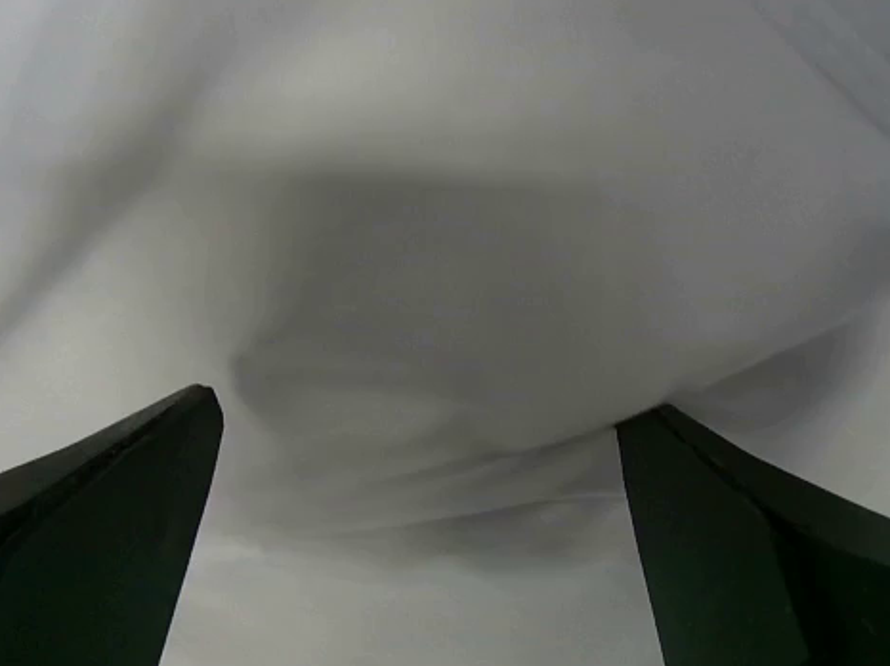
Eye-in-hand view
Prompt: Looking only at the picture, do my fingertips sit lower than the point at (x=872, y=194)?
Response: yes

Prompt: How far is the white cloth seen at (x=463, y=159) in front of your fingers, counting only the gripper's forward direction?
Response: 0.016 meters

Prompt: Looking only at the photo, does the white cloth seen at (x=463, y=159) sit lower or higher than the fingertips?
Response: higher

